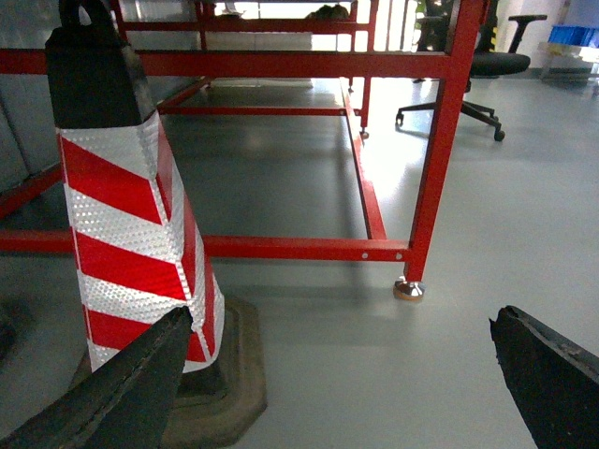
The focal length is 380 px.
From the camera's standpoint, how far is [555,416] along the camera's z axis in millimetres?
76

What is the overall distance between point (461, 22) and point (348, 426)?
0.73m

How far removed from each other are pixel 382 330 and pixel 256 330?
29.1 cm

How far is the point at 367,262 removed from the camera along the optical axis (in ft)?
3.63

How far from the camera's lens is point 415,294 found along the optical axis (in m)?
0.97

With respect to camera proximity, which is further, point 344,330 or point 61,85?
point 344,330

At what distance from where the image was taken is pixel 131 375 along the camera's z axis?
0.251 feet

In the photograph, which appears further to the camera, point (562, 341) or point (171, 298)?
point (171, 298)

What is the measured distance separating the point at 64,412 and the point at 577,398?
9.4 cm

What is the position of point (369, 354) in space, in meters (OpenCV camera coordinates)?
(0.139, 0.267, 0.817)

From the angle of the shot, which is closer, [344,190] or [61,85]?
[61,85]

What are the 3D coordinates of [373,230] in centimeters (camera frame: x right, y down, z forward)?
(18.0, -0.6, 98.8)

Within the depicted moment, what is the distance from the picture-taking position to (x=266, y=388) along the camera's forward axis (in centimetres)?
74.0

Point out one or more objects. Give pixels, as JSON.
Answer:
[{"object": "office chair", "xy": [488, 69]}]

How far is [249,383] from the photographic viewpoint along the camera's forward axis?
0.72 metres

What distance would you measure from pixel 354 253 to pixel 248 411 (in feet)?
1.39

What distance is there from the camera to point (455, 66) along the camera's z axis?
0.67m

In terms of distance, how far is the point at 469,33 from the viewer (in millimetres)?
638
